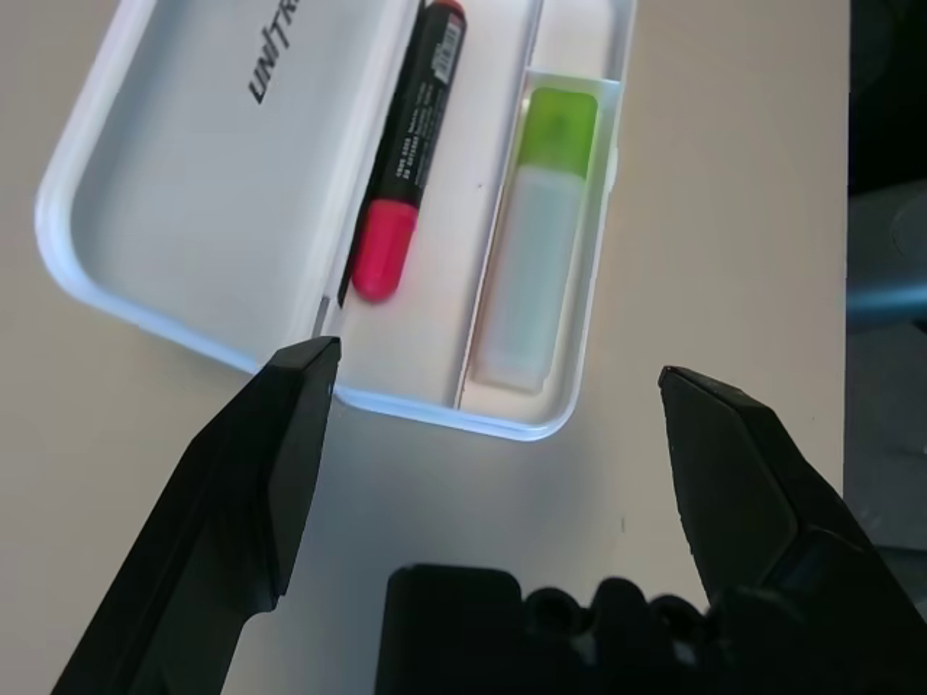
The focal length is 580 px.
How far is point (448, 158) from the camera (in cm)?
22.1
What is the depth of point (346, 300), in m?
0.205
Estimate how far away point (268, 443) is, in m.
0.083
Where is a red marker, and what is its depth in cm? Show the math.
Position in the image: (409, 152)
Opposite edges: (380, 147), (430, 162)
Apparent span = √((430 - 380)² + (162 - 147)²) = 52 px
Actual span ≈ 1.9 cm
Distance = focal length · actual span / apparent span = 580 · 1.9 / 52 = 21.2 cm
